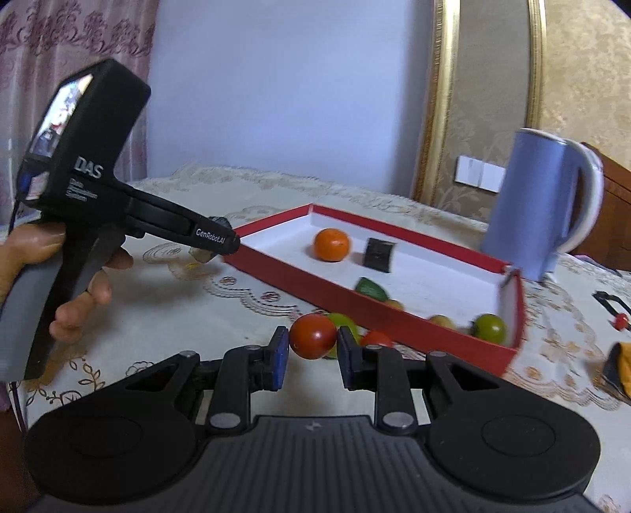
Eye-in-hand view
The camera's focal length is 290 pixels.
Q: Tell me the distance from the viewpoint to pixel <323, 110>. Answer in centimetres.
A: 97 centimetres
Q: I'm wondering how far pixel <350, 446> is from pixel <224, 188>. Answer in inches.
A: 26 inches
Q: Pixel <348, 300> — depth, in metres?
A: 0.25 metres
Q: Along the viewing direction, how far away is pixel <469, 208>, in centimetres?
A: 89 centimetres
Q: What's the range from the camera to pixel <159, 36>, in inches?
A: 38 inches
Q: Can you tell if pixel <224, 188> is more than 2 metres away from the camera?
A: No
